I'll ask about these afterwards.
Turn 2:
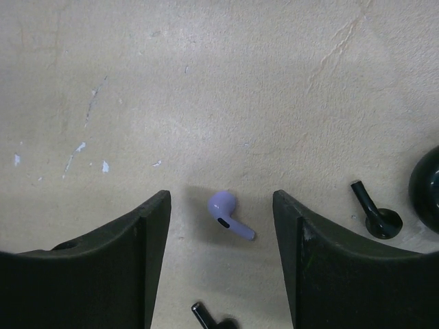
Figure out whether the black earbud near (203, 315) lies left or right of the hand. left
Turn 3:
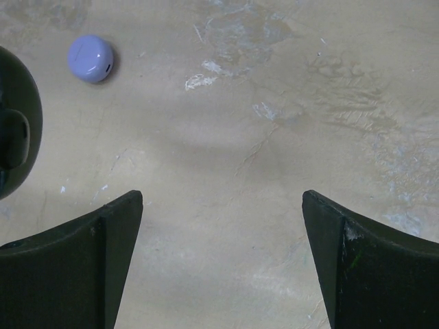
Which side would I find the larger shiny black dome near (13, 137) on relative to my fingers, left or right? left
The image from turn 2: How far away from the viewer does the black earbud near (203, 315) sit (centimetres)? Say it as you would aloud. seventeen centimetres
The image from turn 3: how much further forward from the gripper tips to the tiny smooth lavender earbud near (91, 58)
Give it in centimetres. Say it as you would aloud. eighteen centimetres
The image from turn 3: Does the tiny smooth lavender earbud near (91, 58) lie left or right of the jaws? left
